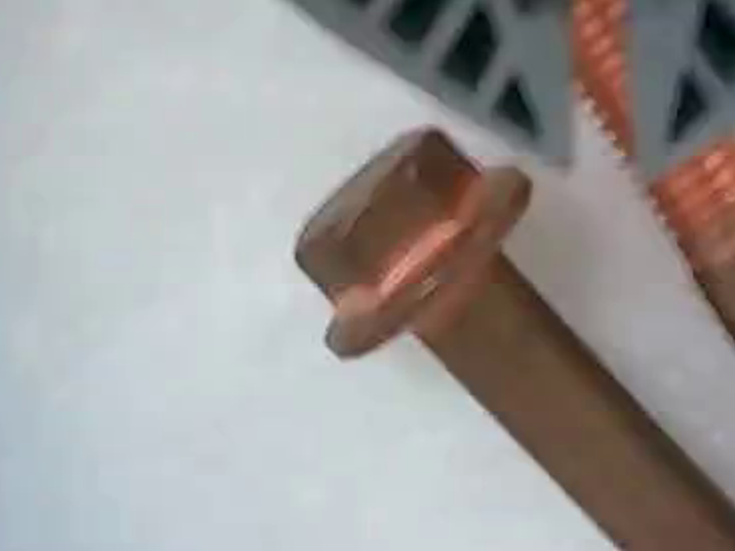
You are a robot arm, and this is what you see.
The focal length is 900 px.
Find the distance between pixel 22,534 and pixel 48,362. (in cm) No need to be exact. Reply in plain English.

As the crow flies, pixel 22,534 to pixel 48,362 is 3 cm.

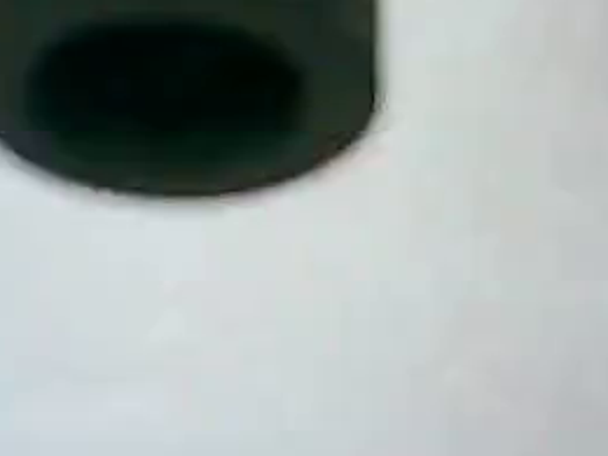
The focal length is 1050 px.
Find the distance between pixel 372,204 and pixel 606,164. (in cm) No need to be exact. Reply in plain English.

As the crow flies, pixel 372,204 to pixel 606,164 is 4 cm.

